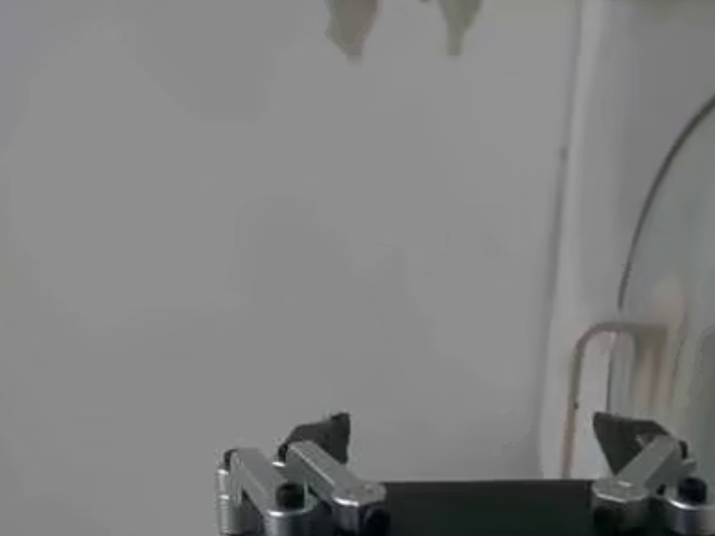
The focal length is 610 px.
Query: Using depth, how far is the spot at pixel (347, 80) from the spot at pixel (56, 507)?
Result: 58.0 cm
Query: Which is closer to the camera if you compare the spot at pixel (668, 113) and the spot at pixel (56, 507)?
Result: the spot at pixel (668, 113)
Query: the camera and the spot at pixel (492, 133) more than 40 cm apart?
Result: yes
